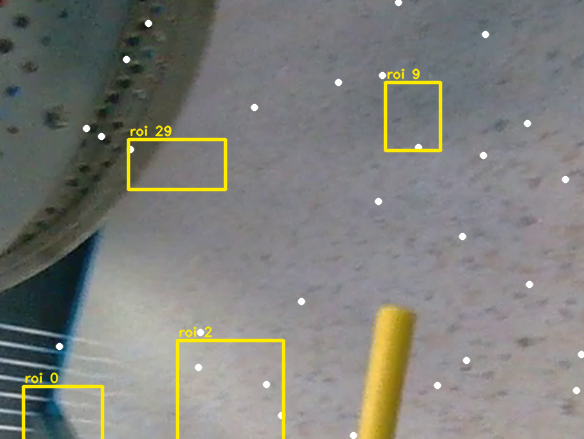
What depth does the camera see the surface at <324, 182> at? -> 31.1 centimetres.
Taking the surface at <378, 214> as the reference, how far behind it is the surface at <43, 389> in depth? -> 47.2 centimetres.
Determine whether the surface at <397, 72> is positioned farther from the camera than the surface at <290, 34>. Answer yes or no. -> No.
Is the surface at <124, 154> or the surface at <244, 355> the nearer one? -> The surface at <124, 154>.
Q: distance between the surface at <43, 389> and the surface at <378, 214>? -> 59.8 centimetres.
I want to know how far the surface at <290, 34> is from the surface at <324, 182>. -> 12.4 centimetres.
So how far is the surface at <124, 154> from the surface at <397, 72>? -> 17.6 centimetres.
